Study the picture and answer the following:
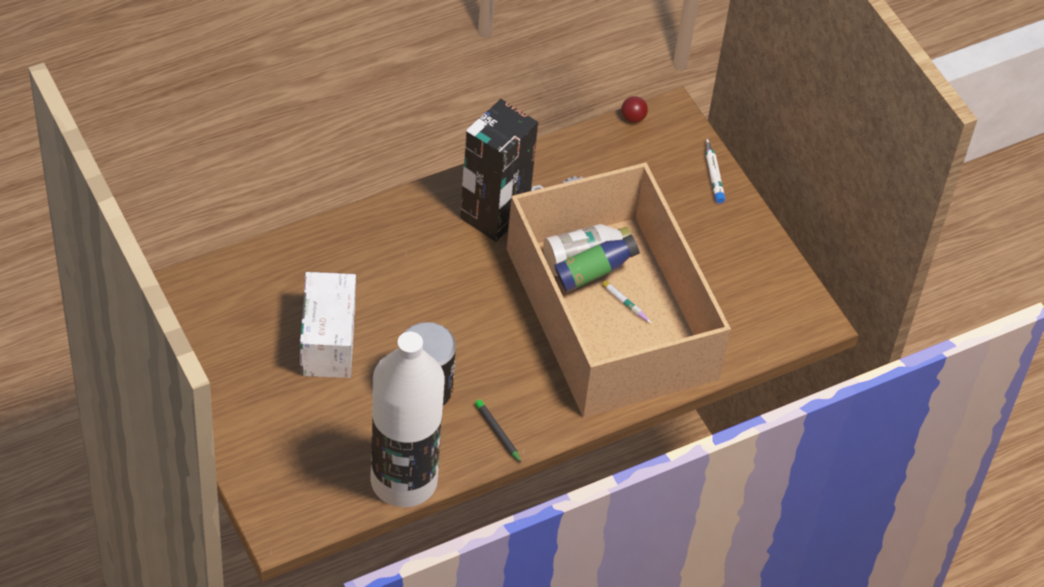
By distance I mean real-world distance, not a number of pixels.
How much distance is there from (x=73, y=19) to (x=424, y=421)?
1923 mm

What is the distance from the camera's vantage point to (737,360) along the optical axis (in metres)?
3.413

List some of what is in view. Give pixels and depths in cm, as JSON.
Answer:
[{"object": "marker", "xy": [714, 174], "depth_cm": 359.0}, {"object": "pen", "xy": [624, 300], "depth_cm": 344.7}]

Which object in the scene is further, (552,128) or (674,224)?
(552,128)

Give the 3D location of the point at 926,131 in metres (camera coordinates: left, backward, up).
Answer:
(-0.525, -3.216, 0.210)

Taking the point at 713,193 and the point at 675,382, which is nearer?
the point at 675,382

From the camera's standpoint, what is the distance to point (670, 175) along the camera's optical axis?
360.2cm

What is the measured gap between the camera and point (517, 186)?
11.343ft

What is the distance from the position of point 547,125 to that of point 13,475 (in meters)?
1.207

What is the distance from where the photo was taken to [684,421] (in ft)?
14.006

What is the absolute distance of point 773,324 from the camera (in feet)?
11.328

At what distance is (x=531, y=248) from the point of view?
3377mm

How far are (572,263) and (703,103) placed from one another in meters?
1.361

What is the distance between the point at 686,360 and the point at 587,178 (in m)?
0.304

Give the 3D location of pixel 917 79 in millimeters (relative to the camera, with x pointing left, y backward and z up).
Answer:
(-508, -3193, 275)

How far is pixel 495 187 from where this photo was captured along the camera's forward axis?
3417 millimetres

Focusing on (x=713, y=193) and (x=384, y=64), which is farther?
(x=384, y=64)

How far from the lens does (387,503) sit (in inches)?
127.60
